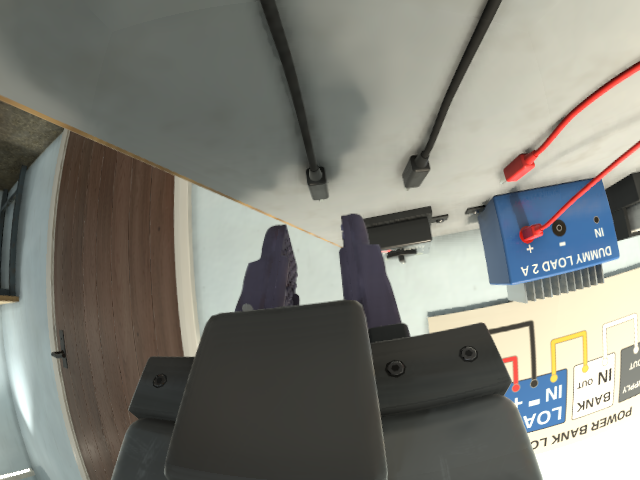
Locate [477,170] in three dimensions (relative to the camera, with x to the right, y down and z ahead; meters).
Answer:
(0.114, -0.050, 0.199)

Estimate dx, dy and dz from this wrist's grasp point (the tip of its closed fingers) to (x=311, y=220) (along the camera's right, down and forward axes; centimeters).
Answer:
(-0.7, -1.9, 12.8)

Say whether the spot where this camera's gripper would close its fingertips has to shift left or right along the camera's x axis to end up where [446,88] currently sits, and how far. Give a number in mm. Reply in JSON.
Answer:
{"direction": "right", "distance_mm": 51}

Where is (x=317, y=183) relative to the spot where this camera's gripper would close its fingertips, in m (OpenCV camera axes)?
(0.000, -0.032, 0.009)

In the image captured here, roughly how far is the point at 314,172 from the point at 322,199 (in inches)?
1.51

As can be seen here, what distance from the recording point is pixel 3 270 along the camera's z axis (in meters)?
1.251

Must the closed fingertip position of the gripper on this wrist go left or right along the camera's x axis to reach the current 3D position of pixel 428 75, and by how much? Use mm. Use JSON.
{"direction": "right", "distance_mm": 41}

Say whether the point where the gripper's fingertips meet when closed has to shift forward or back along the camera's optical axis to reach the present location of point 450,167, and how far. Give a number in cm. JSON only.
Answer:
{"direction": "forward", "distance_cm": 3.1}

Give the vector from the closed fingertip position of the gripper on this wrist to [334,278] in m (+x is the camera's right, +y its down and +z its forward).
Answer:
(0.027, 0.066, 0.380)

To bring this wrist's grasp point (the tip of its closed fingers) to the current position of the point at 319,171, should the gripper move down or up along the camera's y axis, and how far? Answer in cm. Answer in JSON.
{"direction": "up", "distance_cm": 3.7}

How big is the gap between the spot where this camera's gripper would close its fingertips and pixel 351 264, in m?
0.045

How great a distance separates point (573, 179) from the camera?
23.5 centimetres

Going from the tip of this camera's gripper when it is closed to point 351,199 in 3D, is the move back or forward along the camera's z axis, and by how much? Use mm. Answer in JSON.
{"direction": "forward", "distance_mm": 79}

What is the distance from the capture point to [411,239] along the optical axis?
0.289m

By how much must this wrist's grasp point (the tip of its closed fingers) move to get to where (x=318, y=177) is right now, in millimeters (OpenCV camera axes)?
(0, -35, 5)

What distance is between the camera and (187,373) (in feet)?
0.232

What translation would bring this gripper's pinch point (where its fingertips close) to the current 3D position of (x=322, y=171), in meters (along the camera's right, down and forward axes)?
(0.002, -0.039, 0.009)

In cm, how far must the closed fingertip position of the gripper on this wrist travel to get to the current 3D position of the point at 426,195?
13.4

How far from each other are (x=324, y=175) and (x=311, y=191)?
0.014 meters
